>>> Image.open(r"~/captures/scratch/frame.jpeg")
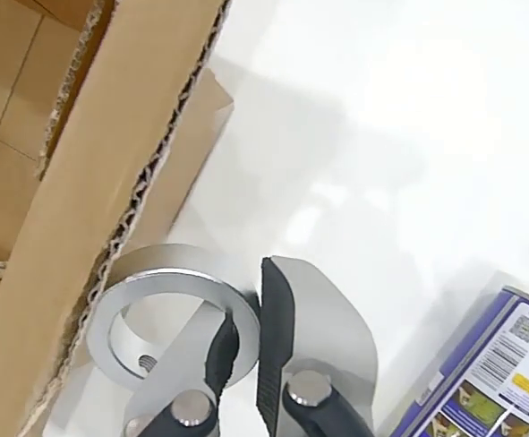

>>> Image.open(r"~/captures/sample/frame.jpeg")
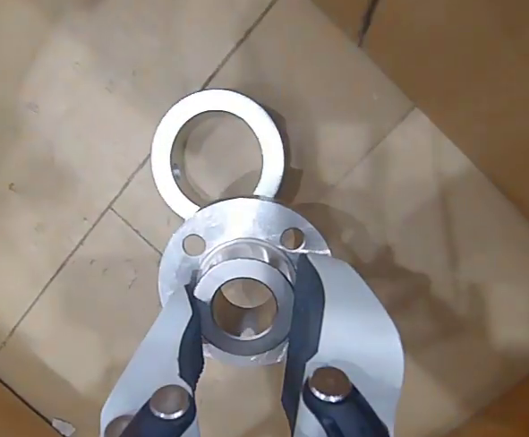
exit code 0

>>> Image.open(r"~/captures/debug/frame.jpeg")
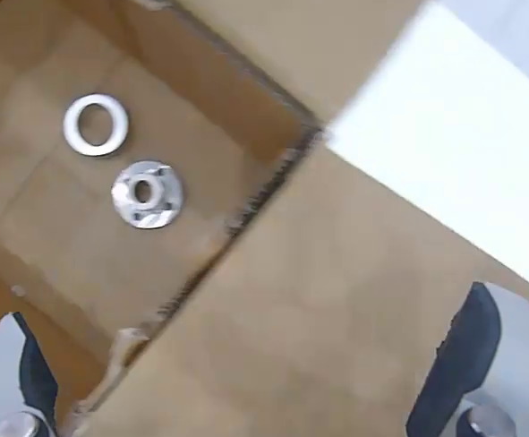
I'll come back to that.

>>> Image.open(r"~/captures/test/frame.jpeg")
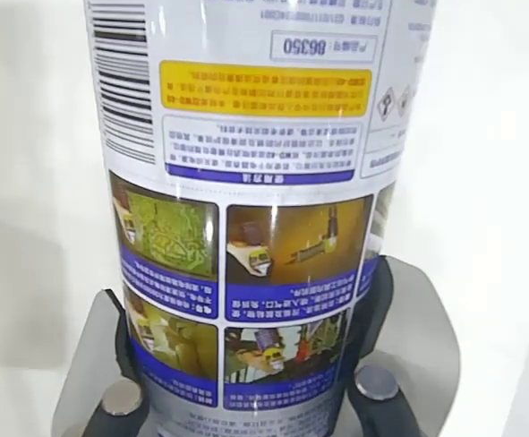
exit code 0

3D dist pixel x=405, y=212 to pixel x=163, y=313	0.19 m
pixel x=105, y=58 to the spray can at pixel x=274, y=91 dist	0.03 m
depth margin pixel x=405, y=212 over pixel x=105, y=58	0.17 m
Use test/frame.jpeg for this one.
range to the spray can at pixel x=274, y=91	0.07 m
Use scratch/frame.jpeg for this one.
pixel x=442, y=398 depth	0.26 m
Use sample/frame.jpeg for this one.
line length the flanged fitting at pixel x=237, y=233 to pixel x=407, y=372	0.11 m
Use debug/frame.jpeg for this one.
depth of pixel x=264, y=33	0.21 m
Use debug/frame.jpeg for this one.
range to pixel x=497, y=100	0.38 m
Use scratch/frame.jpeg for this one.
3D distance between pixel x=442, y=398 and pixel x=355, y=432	0.22 m
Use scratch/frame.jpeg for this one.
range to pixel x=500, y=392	0.24 m
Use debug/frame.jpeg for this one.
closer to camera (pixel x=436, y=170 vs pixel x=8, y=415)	pixel x=8, y=415
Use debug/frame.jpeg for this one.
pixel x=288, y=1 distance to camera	0.21 m
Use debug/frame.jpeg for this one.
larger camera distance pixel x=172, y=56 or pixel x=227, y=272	pixel x=172, y=56
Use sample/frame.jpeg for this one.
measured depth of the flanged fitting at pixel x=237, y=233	0.13 m
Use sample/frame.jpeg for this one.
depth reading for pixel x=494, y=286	0.17 m
